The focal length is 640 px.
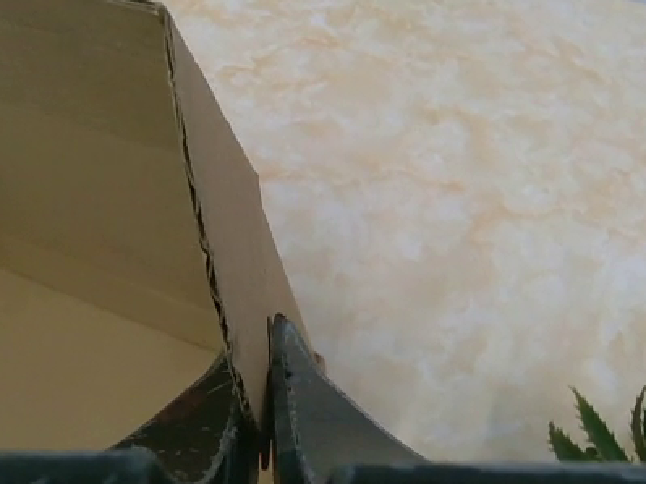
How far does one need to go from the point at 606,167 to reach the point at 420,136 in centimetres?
11.9

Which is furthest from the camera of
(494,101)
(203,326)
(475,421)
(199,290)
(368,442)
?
(494,101)

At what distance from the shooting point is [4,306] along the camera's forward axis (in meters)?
0.37

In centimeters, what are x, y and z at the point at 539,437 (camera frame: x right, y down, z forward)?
(11.3, 10.2, 33.6)

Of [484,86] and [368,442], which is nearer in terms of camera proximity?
[368,442]

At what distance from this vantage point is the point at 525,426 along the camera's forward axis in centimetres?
33.9

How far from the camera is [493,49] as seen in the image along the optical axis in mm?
463

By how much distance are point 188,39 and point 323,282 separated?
22.8 cm

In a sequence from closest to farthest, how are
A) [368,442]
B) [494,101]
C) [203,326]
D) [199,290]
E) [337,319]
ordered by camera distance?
1. [368,442]
2. [199,290]
3. [203,326]
4. [337,319]
5. [494,101]

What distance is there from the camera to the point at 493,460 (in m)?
0.33

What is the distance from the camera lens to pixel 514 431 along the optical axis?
1.108 feet

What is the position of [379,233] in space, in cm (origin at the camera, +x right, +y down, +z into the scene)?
(3.4, -0.5, 39.6)

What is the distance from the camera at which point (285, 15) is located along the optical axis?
0.49 m

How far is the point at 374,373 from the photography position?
35.5 centimetres

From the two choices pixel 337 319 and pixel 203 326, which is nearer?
pixel 203 326

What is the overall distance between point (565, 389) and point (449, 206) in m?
0.13

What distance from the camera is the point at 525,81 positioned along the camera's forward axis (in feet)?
1.47

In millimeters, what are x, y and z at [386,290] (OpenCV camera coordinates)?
(37, 29, 378)

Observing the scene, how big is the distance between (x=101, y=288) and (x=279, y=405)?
249 mm

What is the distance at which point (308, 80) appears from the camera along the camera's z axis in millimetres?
456

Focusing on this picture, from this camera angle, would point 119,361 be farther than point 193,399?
Yes

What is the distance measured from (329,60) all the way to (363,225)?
0.14 meters

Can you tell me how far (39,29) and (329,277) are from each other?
0.892 feet
